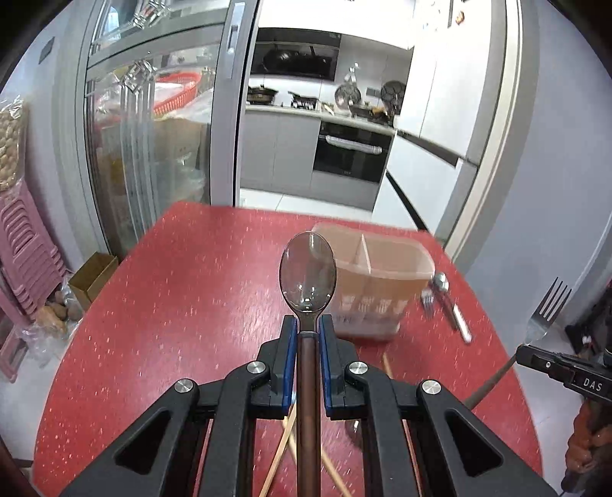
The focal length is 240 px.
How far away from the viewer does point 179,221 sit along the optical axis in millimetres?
501

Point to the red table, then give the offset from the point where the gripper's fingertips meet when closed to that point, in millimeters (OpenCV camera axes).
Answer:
(172, 306), offset (-208, 34, 182)

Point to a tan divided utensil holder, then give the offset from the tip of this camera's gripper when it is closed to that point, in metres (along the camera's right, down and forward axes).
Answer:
[377,291], offset (0.079, -0.001, 0.132)

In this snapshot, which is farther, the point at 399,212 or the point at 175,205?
the point at 399,212

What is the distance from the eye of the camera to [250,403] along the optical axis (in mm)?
64

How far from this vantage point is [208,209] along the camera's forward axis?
0.562m

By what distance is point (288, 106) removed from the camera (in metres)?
1.754

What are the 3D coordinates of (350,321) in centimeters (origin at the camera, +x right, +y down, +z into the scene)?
(5.5, 7.9, 30.2)

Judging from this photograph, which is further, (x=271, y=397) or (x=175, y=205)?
(x=175, y=205)

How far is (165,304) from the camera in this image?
0.311 m

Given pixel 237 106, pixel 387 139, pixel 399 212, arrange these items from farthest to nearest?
pixel 387 139 > pixel 399 212 > pixel 237 106

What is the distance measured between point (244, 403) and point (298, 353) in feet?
0.166

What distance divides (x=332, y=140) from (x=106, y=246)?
1675mm

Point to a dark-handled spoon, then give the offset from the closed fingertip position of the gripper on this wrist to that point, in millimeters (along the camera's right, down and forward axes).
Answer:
(308, 273), offset (0, -28, 0)

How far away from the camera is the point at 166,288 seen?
1.104ft

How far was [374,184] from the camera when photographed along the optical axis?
74.61 inches

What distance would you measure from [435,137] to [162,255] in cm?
93.6

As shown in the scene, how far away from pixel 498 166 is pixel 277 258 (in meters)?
0.548

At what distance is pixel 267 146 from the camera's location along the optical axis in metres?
1.792

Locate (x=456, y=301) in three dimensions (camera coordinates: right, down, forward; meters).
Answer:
(0.308, 0.083, 0.420)
